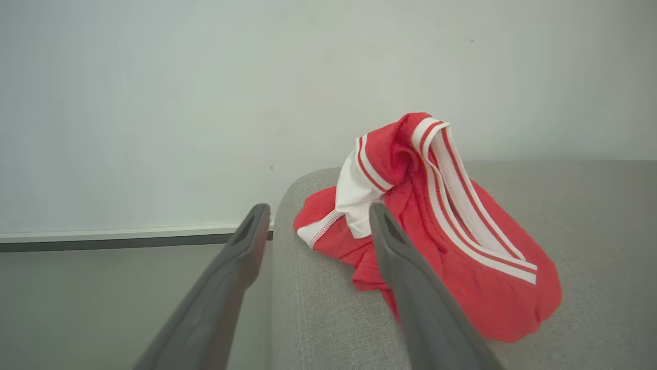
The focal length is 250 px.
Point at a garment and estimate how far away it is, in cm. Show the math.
Location: (402, 171)
Endpoints: (347, 157), (540, 323)
Size in pixels = sqrt((540 - 347)**2 + (323 - 157)**2) = 255 px
Real size ~ 21.7 cm
Distance = focal length * real size / size in pixels = 250 * 21.7 / 255 = 21.3 cm
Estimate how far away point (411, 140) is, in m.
0.20
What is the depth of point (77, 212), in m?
0.62
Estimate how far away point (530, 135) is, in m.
0.58
